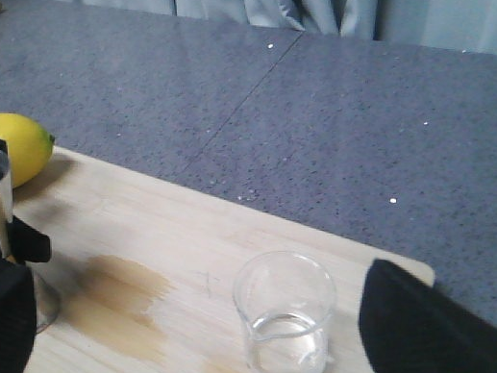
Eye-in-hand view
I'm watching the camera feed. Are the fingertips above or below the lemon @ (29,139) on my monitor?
below
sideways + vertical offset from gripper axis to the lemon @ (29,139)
0.139 meters left; 0.042 meters down
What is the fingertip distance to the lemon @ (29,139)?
0.307 meters
